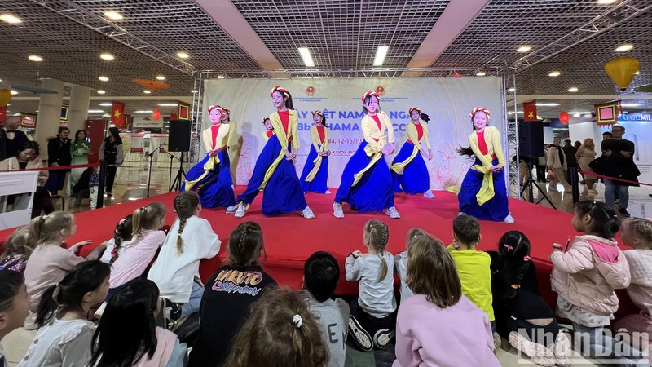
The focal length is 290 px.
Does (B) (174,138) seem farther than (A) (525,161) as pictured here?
No

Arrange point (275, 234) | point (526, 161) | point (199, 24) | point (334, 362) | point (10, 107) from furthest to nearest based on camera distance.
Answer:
point (10, 107) > point (526, 161) > point (199, 24) > point (275, 234) > point (334, 362)

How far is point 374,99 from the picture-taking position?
3836mm

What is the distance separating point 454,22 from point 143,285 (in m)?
5.06

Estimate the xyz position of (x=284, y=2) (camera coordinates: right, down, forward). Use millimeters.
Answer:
(-563, -2431, 3916)

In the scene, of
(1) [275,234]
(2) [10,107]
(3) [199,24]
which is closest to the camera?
(1) [275,234]

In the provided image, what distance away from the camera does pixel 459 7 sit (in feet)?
13.1

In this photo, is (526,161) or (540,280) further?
(526,161)

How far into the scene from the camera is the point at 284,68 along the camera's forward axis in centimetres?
652

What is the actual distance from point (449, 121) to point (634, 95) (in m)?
9.17

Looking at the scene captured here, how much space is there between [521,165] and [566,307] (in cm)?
720

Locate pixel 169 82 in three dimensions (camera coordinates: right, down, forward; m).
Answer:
(-4.66, -2.99, 8.67)

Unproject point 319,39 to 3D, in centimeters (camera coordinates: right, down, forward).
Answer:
(-12, -247, 502)

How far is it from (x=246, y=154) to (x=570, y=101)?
12127 millimetres

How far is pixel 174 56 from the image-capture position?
18.9ft

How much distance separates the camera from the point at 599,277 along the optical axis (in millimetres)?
1719

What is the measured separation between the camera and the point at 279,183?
367 cm

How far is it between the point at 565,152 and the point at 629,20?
4.44 meters

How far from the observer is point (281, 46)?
5379 mm

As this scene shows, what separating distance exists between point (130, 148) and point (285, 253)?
16.3 metres

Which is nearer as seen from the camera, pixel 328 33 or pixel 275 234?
pixel 275 234

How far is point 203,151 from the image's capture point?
6121 mm

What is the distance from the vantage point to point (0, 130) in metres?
4.14
